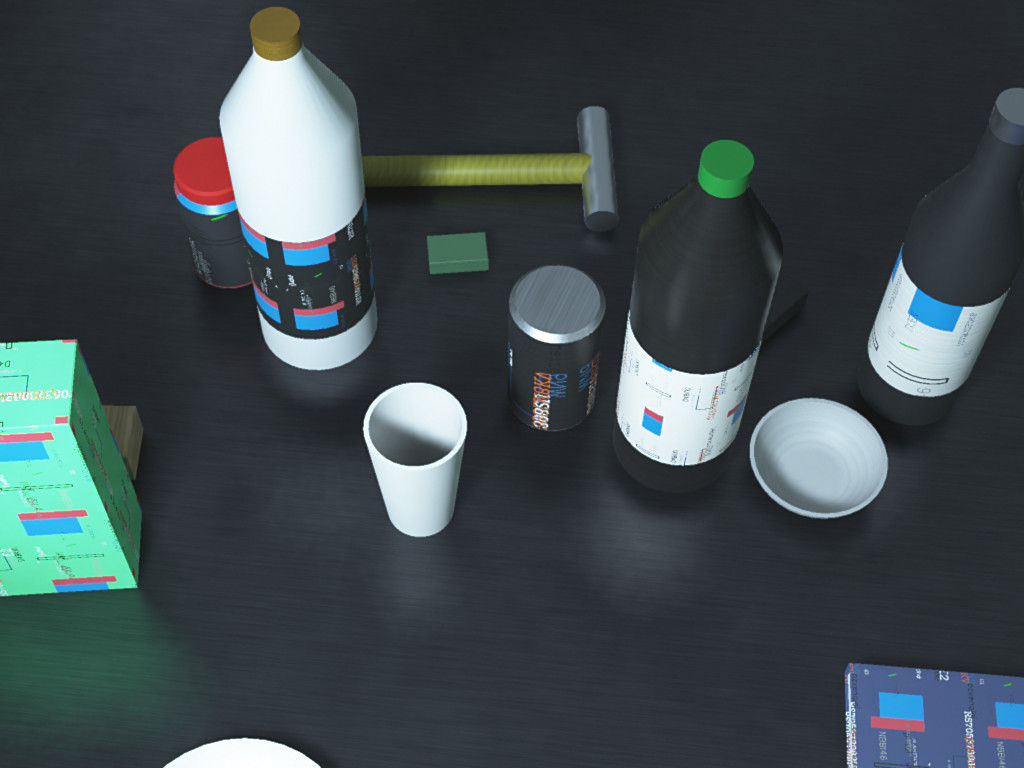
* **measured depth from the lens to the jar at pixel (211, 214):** 114.9 cm
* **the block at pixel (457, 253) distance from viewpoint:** 123.5 cm
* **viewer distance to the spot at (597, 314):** 107.4 cm
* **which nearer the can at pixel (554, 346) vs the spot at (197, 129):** the can at pixel (554, 346)
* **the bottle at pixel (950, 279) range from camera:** 102.8 cm
